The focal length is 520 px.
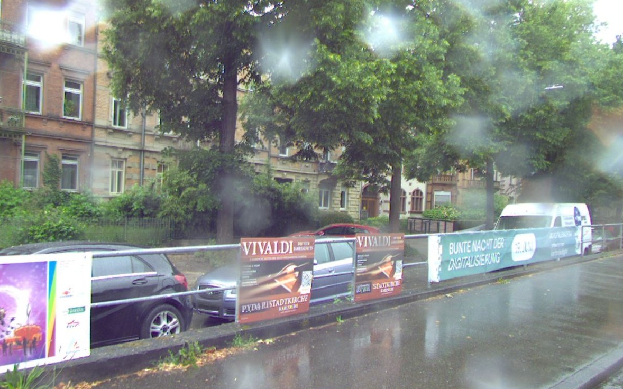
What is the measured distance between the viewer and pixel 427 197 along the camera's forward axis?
180 feet

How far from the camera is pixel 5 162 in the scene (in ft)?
74.0

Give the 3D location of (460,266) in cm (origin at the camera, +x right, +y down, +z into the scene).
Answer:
(239, 114, 910)

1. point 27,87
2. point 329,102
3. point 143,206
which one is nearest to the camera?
point 329,102

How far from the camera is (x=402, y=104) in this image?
665 inches

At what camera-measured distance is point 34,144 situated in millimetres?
23529

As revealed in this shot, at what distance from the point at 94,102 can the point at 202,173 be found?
44.3ft

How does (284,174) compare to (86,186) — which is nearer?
(86,186)

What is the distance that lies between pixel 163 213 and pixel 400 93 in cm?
1212

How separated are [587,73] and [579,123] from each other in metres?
6.31

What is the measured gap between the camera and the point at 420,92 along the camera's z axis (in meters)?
14.5

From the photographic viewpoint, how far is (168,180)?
23.0 m

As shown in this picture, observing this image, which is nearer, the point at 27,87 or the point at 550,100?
the point at 27,87

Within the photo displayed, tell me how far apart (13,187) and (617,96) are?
103ft

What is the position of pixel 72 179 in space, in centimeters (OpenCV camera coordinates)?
(-1281, -80, 2660)

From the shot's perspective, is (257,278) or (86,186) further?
(86,186)

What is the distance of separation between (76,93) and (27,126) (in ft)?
11.5

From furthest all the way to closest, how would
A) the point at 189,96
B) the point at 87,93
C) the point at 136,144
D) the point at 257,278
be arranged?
1. the point at 136,144
2. the point at 87,93
3. the point at 189,96
4. the point at 257,278

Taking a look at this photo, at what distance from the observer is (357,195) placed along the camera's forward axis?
4538cm

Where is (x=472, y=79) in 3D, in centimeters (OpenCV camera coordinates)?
(620, -437, 2215)

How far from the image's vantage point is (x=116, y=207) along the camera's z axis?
22.4m

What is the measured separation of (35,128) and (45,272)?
23.2 metres

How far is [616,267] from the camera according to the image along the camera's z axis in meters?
12.8
